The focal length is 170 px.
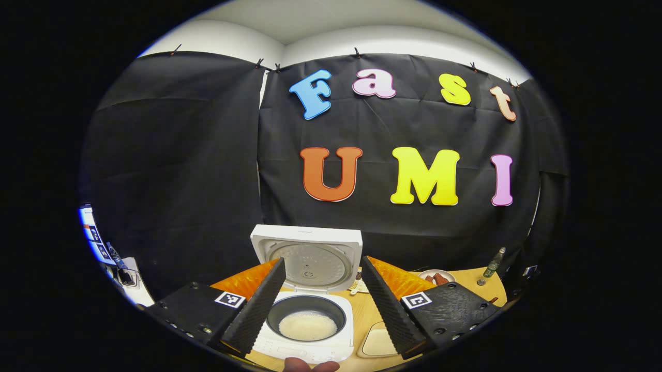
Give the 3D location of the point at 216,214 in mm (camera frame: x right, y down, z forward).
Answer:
(-545, 147, 649)

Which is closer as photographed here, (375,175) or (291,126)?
(375,175)

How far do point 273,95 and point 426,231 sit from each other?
117.3 centimetres

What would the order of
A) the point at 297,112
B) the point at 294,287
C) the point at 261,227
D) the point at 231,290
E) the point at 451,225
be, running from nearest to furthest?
the point at 231,290, the point at 261,227, the point at 294,287, the point at 451,225, the point at 297,112

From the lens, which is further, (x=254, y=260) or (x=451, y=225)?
(x=254, y=260)

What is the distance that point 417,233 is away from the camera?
661 millimetres

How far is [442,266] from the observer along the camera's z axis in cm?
63.5

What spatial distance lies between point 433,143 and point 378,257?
66.2cm

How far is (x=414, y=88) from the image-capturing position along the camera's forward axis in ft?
1.922

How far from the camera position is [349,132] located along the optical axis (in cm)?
74.3

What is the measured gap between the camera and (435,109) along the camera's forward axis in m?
0.572

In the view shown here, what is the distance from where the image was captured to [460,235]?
598mm

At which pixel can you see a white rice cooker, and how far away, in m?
[310, 309], 0.346 m

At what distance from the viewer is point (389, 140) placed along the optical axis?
27.08 inches

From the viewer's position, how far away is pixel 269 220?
2.974 ft

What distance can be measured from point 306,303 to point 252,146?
83.9 cm

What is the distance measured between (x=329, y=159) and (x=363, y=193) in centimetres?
24.4

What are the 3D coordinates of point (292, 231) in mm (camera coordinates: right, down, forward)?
(-71, 94, 295)
